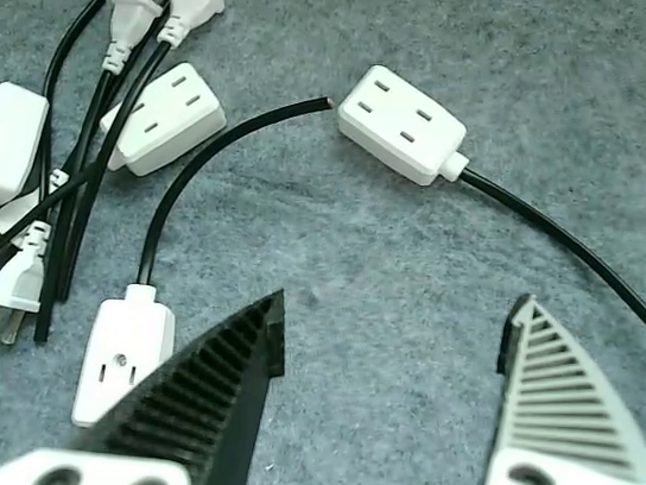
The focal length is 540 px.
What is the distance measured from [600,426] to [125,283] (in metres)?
0.189

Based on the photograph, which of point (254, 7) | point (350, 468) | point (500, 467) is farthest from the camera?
point (254, 7)

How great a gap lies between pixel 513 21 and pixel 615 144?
73mm

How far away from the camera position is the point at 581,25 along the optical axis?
0.251 m

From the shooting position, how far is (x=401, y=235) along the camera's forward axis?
0.227m

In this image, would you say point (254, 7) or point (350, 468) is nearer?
point (350, 468)

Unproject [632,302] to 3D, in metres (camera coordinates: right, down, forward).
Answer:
(0.117, 0.023, 0.212)

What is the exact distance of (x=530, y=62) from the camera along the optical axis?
0.247 m

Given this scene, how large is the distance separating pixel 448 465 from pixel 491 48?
0.180 metres

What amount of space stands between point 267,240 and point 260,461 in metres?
0.086

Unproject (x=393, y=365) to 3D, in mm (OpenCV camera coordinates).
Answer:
(27, 48, 214)

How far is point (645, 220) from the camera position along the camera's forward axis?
0.746ft

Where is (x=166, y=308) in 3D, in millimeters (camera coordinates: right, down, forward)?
(-61, 26, 209)

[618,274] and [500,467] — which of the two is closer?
[500,467]

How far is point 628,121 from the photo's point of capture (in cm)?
23.8

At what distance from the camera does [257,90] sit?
0.249 meters

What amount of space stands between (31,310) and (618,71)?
0.271 metres

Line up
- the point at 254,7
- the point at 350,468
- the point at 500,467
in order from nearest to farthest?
1. the point at 500,467
2. the point at 350,468
3. the point at 254,7

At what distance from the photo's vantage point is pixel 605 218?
0.749 feet

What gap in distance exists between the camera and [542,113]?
0.241 m

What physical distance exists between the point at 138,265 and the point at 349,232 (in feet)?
0.299

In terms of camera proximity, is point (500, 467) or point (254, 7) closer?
point (500, 467)

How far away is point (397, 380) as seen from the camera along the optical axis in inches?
8.36
